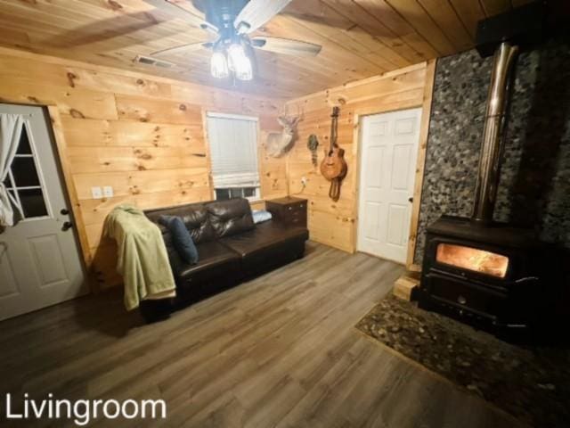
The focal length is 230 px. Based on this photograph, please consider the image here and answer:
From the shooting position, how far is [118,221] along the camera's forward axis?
2.19m

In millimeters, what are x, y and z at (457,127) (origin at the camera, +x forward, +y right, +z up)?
(2396, 1780, 897)

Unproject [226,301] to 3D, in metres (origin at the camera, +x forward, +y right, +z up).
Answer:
(2.47, -0.62, -0.93)

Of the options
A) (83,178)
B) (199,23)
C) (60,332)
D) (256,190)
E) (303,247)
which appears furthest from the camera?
(256,190)

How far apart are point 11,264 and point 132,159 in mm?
1495

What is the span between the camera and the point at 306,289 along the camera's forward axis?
8.76ft

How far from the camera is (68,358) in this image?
5.90 ft

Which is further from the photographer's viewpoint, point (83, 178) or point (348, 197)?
point (348, 197)

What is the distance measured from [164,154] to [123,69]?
0.95 meters

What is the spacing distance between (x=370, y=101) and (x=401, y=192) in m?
1.27

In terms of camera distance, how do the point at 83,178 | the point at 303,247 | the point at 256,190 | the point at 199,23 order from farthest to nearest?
1. the point at 256,190
2. the point at 303,247
3. the point at 83,178
4. the point at 199,23

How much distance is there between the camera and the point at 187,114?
308 centimetres

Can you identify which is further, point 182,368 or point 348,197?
point 348,197

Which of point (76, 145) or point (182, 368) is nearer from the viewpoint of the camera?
point (182, 368)

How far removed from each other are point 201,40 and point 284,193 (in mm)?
2742

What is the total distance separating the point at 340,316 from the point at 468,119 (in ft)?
7.65

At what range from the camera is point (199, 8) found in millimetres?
1526

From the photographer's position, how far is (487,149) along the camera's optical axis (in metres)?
1.96

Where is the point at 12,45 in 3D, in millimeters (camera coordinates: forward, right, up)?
(1968, -2308, 1432)

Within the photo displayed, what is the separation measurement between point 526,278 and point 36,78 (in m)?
4.46

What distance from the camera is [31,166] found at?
226 cm

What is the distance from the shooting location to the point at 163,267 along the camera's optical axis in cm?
203

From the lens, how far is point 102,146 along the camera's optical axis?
2.56m
